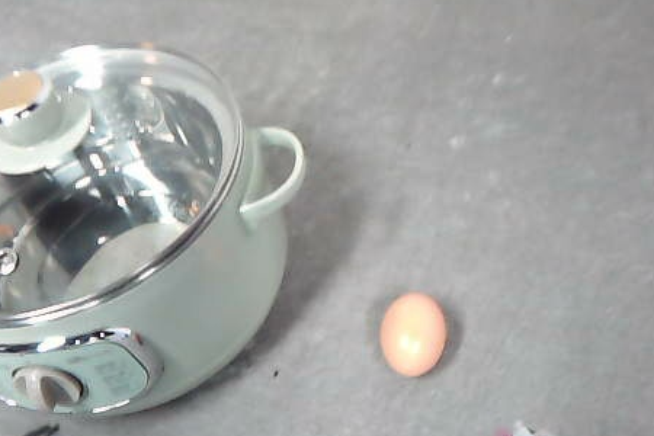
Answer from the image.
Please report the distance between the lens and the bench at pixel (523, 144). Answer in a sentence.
Along the camera's viewing axis, the bench at pixel (523, 144) is 529 millimetres out.
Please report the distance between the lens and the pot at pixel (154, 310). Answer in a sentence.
Along the camera's viewing axis, the pot at pixel (154, 310) is 372 millimetres out.
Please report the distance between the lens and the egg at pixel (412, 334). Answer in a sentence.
Along the camera's viewing axis, the egg at pixel (412, 334) is 415 millimetres out.
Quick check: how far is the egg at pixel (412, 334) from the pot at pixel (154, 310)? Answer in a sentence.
Measured point to point, the egg at pixel (412, 334) and the pot at pixel (154, 310) are 160 millimetres apart.
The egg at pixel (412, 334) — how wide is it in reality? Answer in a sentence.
In reality, the egg at pixel (412, 334) is 45 millimetres wide.
